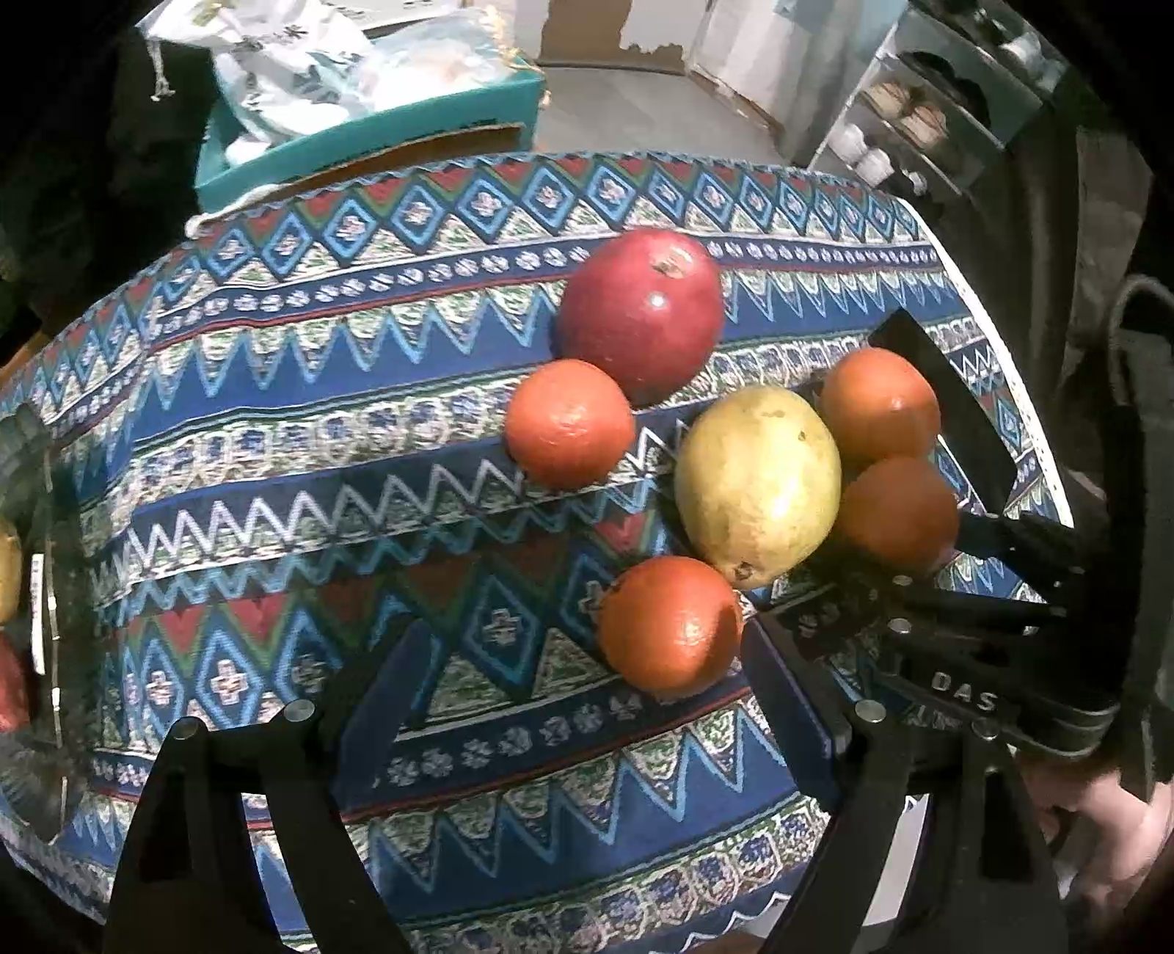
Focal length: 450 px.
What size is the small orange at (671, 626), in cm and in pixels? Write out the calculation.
True span ≈ 4.5 cm
Edge pixels: (623, 678), (720, 575)
Span in the image = √((720 − 623)² + (678 − 575)²) = 141 px
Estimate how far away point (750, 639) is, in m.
0.10
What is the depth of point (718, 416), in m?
0.15
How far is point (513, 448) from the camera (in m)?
0.15
